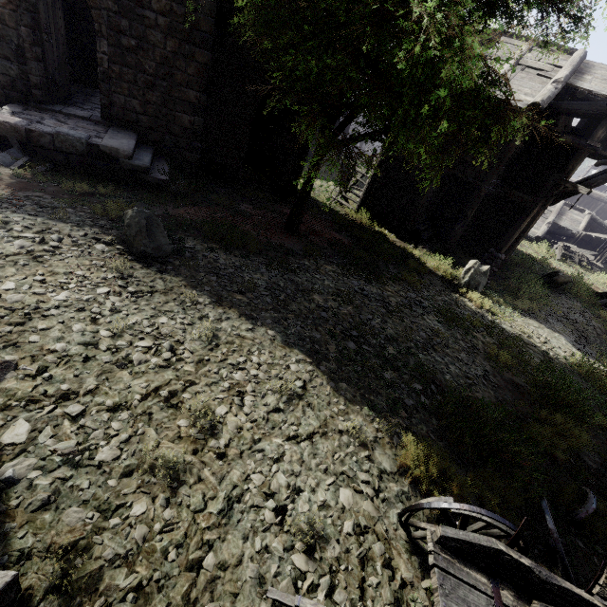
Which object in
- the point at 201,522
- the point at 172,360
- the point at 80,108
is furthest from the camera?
the point at 80,108

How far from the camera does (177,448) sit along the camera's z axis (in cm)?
356

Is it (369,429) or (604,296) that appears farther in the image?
(604,296)

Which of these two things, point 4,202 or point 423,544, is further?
point 4,202

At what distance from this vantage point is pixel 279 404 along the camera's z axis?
4629mm

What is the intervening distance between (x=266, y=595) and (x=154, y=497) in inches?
55.1

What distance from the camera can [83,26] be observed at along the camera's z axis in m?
12.8

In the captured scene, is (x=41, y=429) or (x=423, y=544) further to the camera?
(x=423, y=544)

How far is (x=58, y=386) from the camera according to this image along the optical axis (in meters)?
3.67

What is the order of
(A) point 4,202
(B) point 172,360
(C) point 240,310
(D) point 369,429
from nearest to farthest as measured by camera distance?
(B) point 172,360, (D) point 369,429, (C) point 240,310, (A) point 4,202

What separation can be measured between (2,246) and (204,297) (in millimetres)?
3555

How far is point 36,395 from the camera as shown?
3488 mm

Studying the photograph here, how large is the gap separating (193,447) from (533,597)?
3689 mm

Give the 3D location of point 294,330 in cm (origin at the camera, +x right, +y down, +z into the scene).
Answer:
(-19, 56, 631)

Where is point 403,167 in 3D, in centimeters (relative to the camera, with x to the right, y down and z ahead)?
(492, -669, 1491)

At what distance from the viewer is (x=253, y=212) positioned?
1170cm

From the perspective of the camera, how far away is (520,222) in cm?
1300

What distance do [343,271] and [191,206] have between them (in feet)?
18.1

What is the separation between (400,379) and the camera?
20.4ft

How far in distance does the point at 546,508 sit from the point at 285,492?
3.71 m

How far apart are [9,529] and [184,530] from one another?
4.57ft

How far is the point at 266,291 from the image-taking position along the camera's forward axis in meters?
7.22

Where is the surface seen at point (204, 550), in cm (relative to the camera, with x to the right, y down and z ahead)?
(-94, 235, 288)
